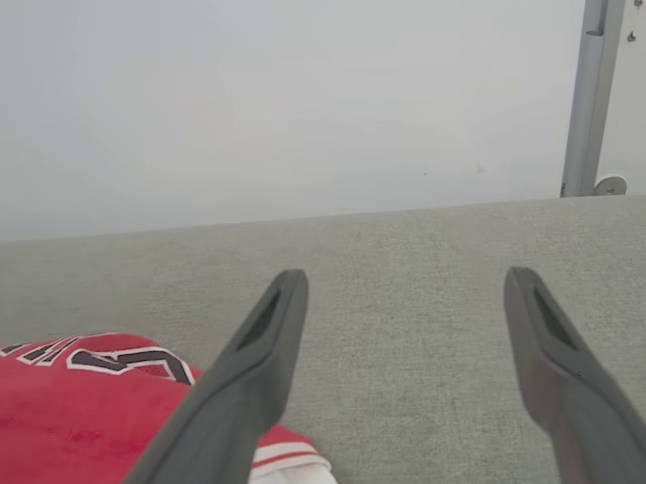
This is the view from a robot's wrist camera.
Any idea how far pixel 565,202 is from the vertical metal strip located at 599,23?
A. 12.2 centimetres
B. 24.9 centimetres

B. 24.9 centimetres

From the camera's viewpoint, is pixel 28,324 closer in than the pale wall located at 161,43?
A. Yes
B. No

A. Yes

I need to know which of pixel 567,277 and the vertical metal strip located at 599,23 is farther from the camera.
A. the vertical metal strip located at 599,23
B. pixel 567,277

A. the vertical metal strip located at 599,23

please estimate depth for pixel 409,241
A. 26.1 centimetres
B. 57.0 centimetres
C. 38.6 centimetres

C. 38.6 centimetres

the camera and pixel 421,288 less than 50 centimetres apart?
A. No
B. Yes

B. Yes

